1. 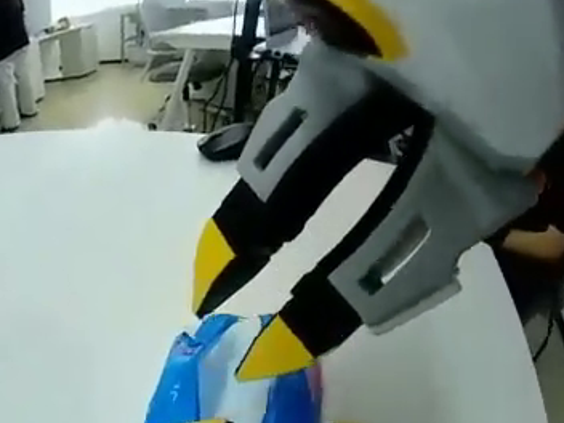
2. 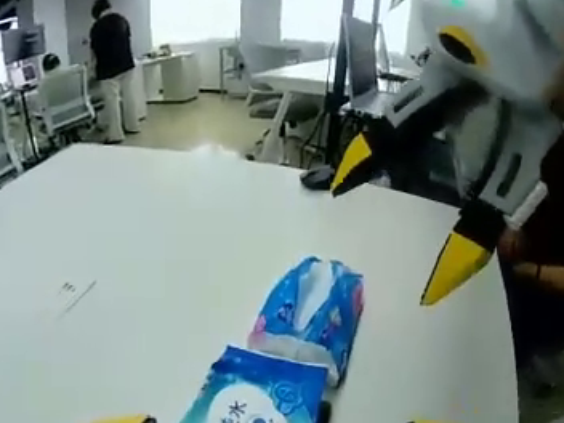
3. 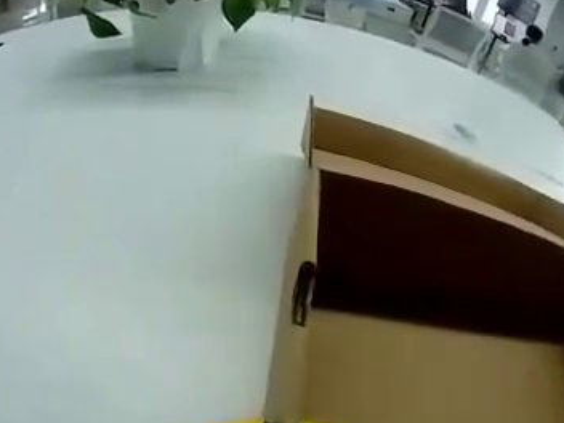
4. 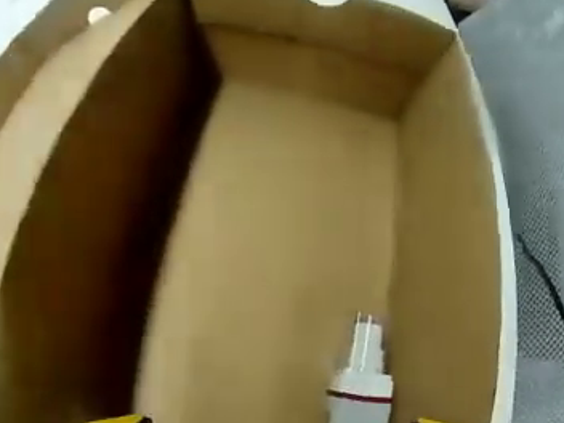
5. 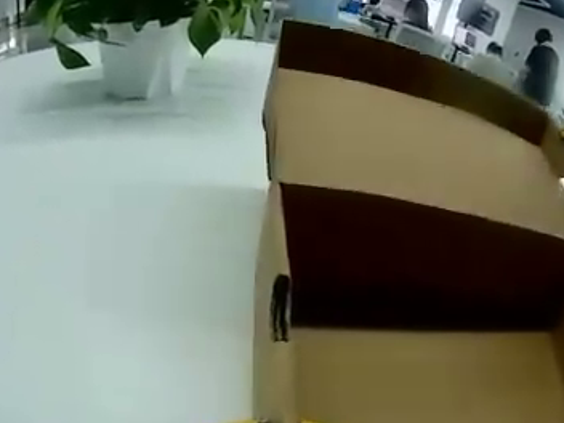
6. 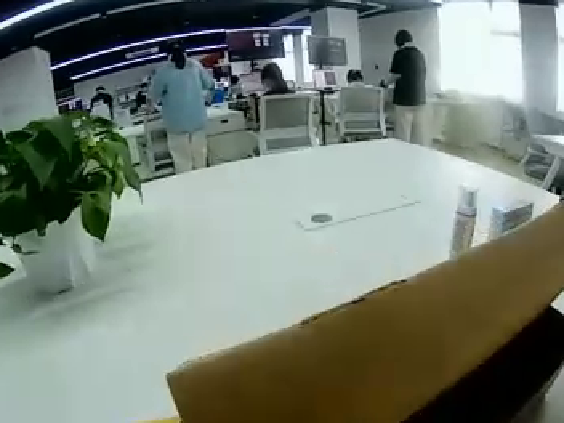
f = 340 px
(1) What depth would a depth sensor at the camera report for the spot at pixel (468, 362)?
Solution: Depth: 9.4 cm.
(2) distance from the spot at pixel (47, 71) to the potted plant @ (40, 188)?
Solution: About 573.0 cm.
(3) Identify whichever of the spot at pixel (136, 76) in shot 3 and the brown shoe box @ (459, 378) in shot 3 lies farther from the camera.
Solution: That's the spot at pixel (136, 76) in shot 3.
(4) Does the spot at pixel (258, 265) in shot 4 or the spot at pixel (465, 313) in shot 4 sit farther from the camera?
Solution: The spot at pixel (258, 265) in shot 4, I'd say.
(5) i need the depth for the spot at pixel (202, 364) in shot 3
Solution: 18.1 cm, roughly.
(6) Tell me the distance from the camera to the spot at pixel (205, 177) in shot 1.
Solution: Looks like 41.4 cm.
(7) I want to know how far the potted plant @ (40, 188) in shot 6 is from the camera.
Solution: Depth: 34.9 cm.
